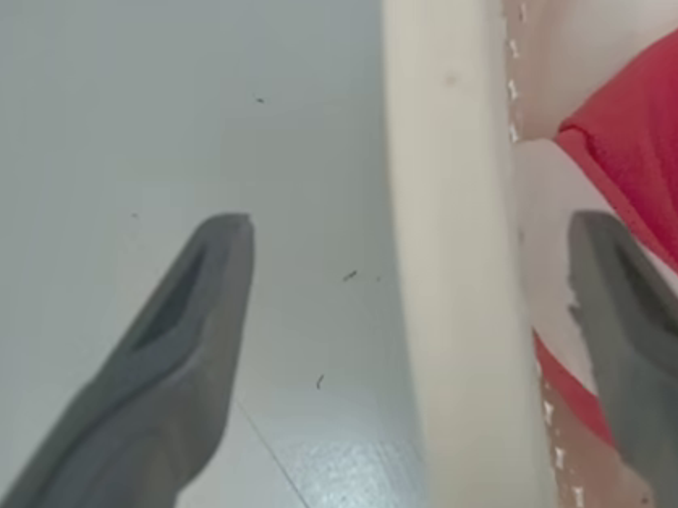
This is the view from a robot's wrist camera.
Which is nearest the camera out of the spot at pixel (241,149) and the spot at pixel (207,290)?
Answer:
the spot at pixel (207,290)
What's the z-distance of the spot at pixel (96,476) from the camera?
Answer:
approximately 7.4 cm
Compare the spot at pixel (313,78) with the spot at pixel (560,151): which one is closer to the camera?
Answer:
the spot at pixel (560,151)
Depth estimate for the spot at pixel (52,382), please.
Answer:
approximately 26.4 cm
